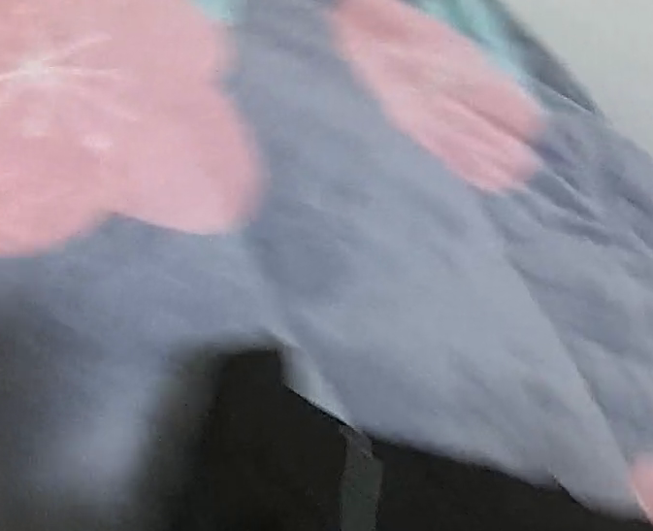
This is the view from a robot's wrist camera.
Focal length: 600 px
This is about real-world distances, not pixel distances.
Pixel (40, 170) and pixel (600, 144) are 0.567 m apart.
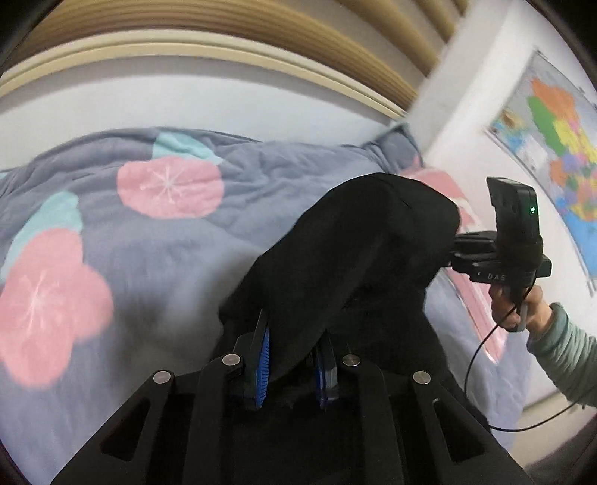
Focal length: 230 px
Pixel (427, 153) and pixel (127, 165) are 0.957 m apart.
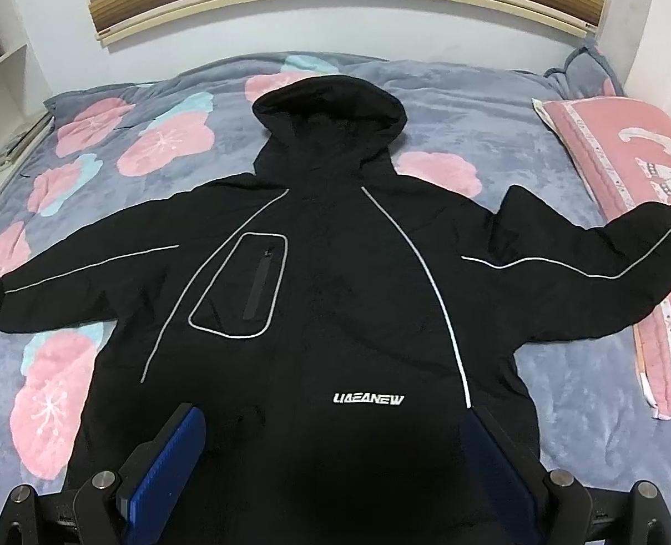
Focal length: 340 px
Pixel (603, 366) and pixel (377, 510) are 0.360 m apart.
